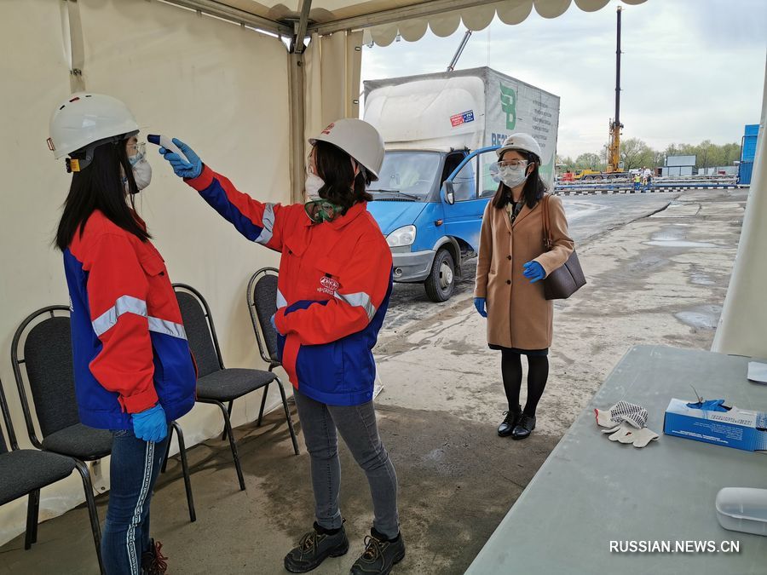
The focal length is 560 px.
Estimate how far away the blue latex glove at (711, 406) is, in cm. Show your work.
Endpoints: (687, 403), (731, 407)
Physical size: about 12.6 cm
Apparent size = sqrt((731 - 687)^2 + (407 - 403)^2) = 44 px
Distance = focal length * physical size / apparent size = 560 * 12.6 / 44 = 160.4 cm
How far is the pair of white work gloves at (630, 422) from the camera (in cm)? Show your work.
Endpoints: (594, 409), (659, 437)
Physical size: about 19.9 cm
Apparent size = sqrt((659 - 594)^2 + (437 - 409)^2) = 71 px
Distance = focal length * physical size / apparent size = 560 * 19.9 / 71 = 157.0 cm
